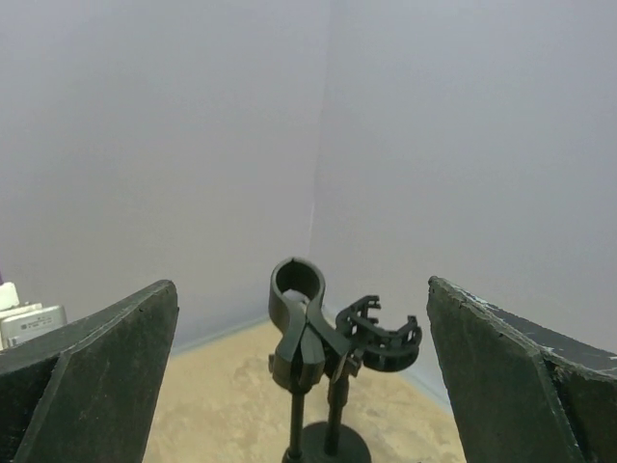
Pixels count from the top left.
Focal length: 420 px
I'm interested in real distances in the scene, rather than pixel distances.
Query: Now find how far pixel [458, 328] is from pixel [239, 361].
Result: Close to 64.1 cm.
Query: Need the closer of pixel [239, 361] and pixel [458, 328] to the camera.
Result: Closer: pixel [458, 328]
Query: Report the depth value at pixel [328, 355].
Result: Maybe 30.2 cm.
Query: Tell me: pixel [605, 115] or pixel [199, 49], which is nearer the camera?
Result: Pretty sure it's pixel [605, 115].
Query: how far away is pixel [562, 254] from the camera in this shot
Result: Around 49.9 cm.
